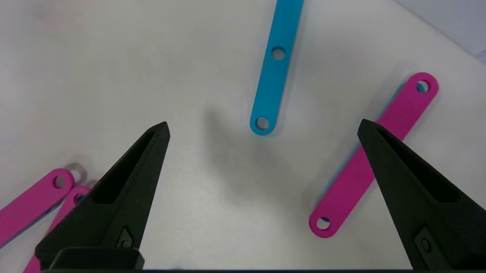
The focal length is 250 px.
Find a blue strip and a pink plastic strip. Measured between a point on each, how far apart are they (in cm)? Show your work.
Blue strip: at (286, 15), depth ≈ 17.3 cm
Pink plastic strip: at (39, 198), depth ≈ 17.3 cm
Difference across the image ≈ 21.7 cm
Depth difference = 17.3 − 17.3 = 0.0 cm
Straight-line distance = √(difference across the image² + depth difference²) = √(21.7² + 0.0²) = 21.7 cm
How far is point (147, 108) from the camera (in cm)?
18.4
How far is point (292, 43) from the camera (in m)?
0.17
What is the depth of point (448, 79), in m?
0.17
